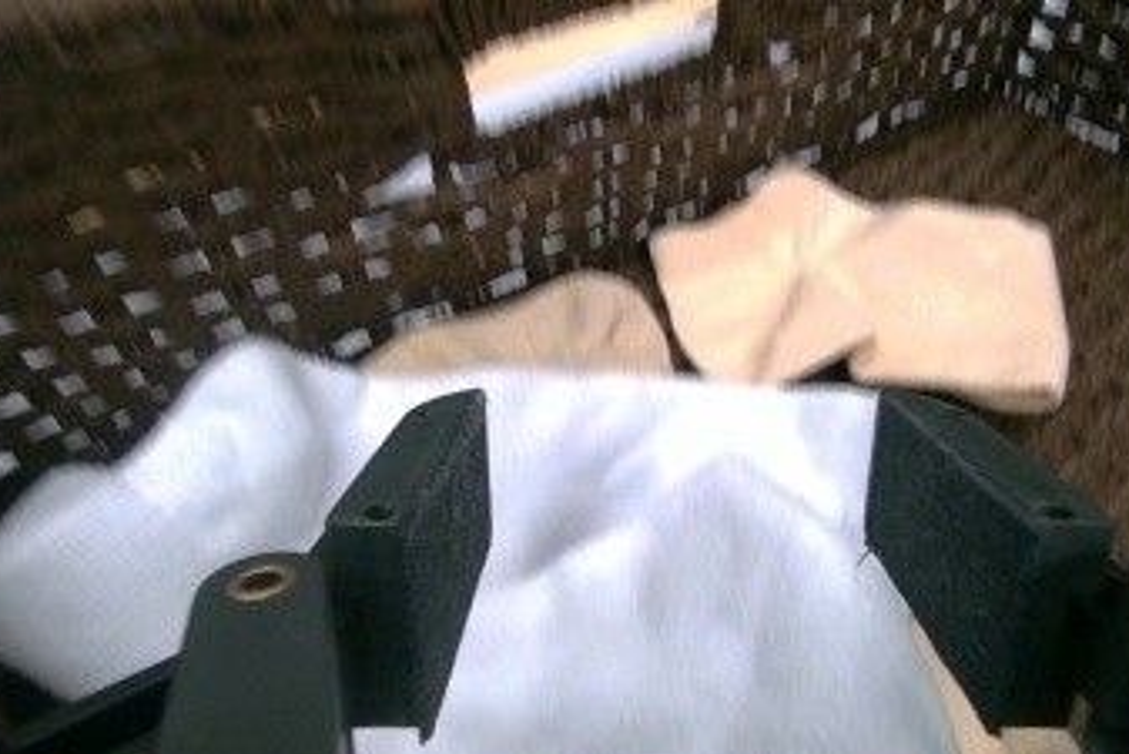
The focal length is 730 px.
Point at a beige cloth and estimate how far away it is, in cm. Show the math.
Pixel: (819, 276)
Edge pixels: (656, 259), (1058, 307)
Span in the image = √((1058 - 656)² + (307 - 259)²) = 405 px
Real span ≈ 11.8 cm
Depth = focal length × real span / span in the image = 730 × 11.8 / 405 = 21.3 cm
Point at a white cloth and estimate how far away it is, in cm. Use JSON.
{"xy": [688, 668], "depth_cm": 13.6}
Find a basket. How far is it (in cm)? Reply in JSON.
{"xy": [152, 145], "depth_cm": 14.8}
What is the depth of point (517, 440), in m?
0.172
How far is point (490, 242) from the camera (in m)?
0.209
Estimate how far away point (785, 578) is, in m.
0.137
